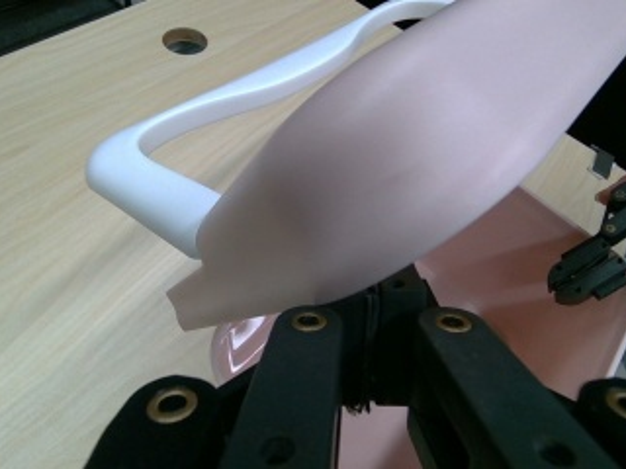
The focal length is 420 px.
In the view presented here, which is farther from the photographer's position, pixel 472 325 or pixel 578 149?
pixel 578 149

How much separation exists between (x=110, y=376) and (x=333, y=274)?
260 millimetres

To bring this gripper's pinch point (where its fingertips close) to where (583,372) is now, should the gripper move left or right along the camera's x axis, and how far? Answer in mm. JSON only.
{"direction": "right", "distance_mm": 150}

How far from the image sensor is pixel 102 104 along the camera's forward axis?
1.324 ft

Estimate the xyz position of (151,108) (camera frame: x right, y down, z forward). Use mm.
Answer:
(-158, -124, 414)

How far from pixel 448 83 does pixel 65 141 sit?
1.283ft

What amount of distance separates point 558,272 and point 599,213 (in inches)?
10.09

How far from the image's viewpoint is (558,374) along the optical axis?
273 mm

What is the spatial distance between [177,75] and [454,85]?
1.425ft

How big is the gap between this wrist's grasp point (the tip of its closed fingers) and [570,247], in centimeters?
22.8

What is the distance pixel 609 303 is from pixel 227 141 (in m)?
0.335

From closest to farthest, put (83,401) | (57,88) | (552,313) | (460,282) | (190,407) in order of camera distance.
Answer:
(190,407), (83,401), (552,313), (460,282), (57,88)

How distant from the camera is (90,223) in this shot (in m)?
0.338

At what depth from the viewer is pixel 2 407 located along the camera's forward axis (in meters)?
0.264

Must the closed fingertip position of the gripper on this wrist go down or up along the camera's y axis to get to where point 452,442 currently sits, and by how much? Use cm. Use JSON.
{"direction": "down", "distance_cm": 2.7}

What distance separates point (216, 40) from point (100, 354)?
14.55 inches

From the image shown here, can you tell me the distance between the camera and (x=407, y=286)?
86 millimetres

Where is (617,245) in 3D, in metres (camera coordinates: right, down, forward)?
(0.186, 0.007, 0.255)

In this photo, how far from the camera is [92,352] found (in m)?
0.290

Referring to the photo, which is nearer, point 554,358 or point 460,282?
point 554,358

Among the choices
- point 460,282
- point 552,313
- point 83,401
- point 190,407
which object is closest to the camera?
point 190,407

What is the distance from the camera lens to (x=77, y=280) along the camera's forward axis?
0.313 meters

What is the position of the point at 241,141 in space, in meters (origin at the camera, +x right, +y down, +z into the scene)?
(-0.070, -0.091, 0.415)

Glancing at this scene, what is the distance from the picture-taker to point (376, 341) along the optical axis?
8.5cm

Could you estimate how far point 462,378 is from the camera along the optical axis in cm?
6.0

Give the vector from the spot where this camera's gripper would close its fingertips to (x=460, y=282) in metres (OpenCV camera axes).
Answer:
(0.112, 0.034, 0.240)

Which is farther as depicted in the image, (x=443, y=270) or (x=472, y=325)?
(x=443, y=270)
